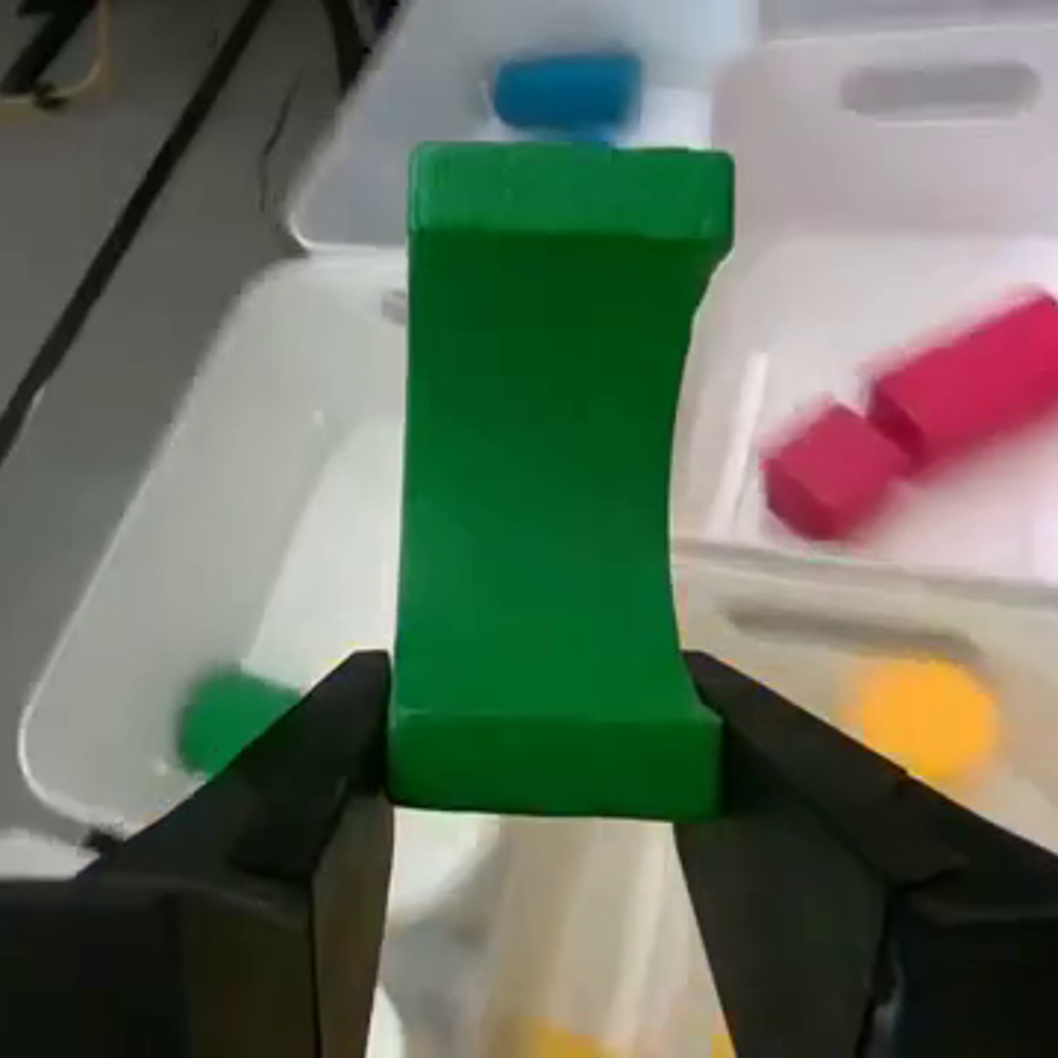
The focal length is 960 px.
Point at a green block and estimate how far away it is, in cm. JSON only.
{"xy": [553, 474], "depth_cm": 9.5}
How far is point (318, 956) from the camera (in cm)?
7.0
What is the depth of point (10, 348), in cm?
195.5
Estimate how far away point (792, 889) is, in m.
0.070
